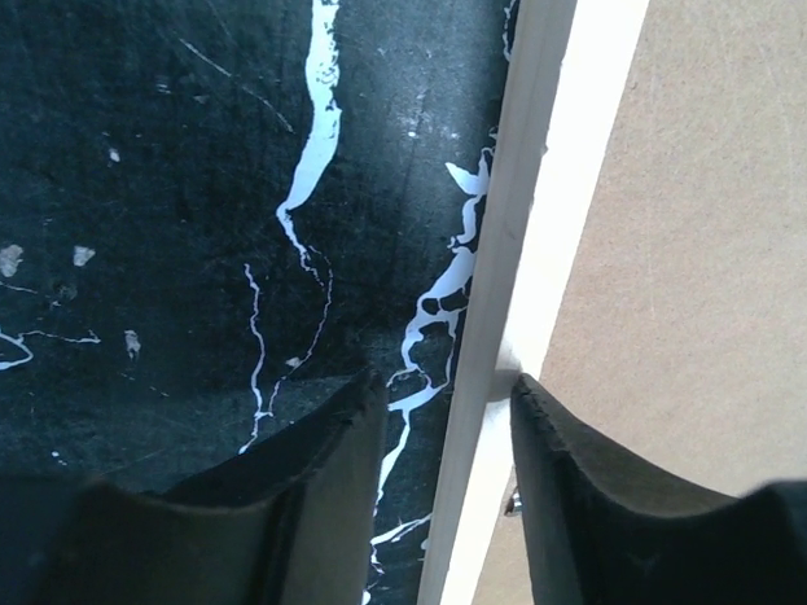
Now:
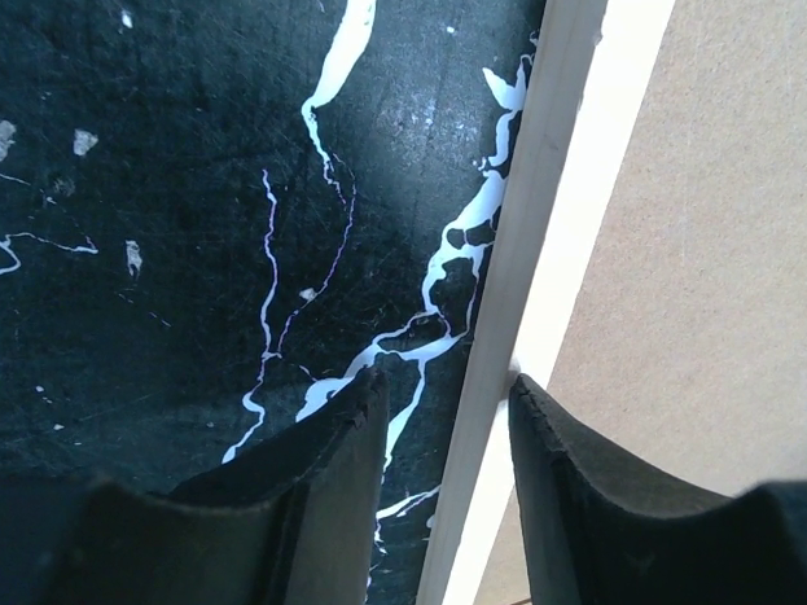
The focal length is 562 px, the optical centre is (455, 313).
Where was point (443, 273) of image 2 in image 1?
[421, 336]
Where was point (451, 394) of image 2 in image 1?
[435, 436]
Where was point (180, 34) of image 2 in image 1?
[162, 162]
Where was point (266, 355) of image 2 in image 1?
[258, 414]
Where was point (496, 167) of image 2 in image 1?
[465, 244]
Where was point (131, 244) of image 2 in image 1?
[130, 333]
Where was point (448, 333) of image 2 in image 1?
[429, 385]
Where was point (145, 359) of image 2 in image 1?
[148, 424]
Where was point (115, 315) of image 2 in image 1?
[119, 391]
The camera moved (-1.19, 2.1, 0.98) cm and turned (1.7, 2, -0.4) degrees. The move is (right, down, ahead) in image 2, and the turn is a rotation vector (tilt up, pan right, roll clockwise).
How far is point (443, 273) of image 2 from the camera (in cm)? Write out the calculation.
Match in image 1: (421, 336)
Lens distortion: small
Without the rotation = (421, 336) rotated by (-1.7, -2, 0.4) degrees = (401, 353)
Shift in y = 353 − 273 = 80 px
Pixels from centre = 353 − 313 = 40 px
Depth = (focal length × move down − pixels from centre × move ahead) ÷ shift = (562 × 2.1 − 40 × 0.98) ÷ 80 = (1180.2 − 39.2) ÷ 80 = 1141 ÷ 80 = 14.3 cm
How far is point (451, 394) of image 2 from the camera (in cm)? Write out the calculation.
Match in image 1: (435, 436)
Lens distortion: small
Without the rotation = (435, 436) rotated by (-1.7, -2, 0.4) degrees = (414, 454)
Shift in y = 454 − 394 = 60 px
Pixels from centre = 454 − 313 = 141 px
Depth = (focal length × move down − pixels from centre × move ahead) ÷ shift = (562 × 2.1 − 141 × 0.98) ÷ 60 = (1180.2 − 138.18) ÷ 60 = 1042.02 ÷ 60 = 17.4 cm
